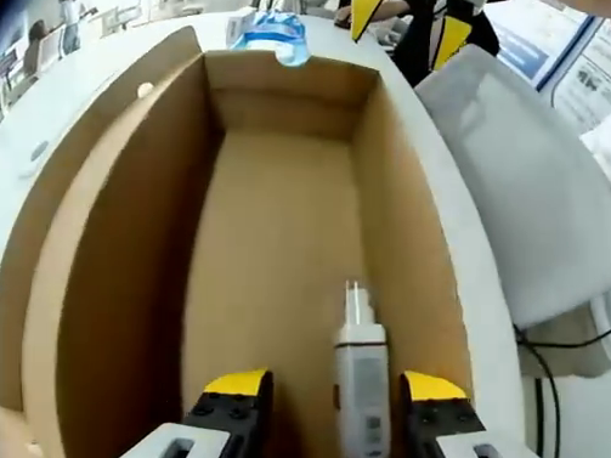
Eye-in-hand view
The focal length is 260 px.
[INFO] the open cardboard shoe box at x=117, y=252 distance from lens (inches): 3.9
[INFO] depth reading for the small white spray bottle at x=362, y=388 (inches): 4.5
[INFO] far object point x=397, y=160 vs point x=374, y=434: point x=397, y=160
[INFO] depth reading for point x=333, y=199 (inches): 8.6
[INFO] measured depth of point x=493, y=384 (inches): 5.8
[INFO] point x=526, y=276 vs point x=202, y=389 nearer: point x=202, y=389
[INFO] point x=215, y=186 depth estimate (inches): 8.1
